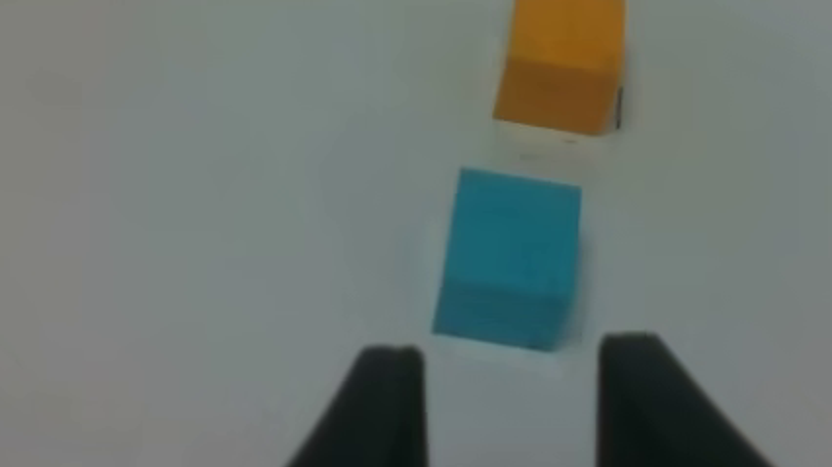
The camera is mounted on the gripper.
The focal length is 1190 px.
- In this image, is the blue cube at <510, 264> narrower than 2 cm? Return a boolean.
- False
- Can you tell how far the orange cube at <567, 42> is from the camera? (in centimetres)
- 41.1 cm
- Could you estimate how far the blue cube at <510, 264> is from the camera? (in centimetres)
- 35.9 cm
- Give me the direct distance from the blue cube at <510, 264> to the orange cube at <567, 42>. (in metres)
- 0.090 m
